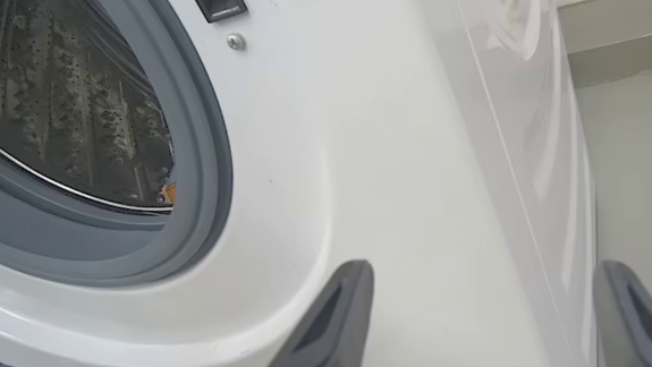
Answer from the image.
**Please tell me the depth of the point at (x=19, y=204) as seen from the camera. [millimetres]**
528mm

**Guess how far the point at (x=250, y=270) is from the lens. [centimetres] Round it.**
41cm

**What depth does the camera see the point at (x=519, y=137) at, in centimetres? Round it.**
35cm

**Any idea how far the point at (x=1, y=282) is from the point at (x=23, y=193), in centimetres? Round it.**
8cm

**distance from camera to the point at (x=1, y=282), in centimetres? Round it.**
53cm

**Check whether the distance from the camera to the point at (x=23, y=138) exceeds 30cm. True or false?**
true

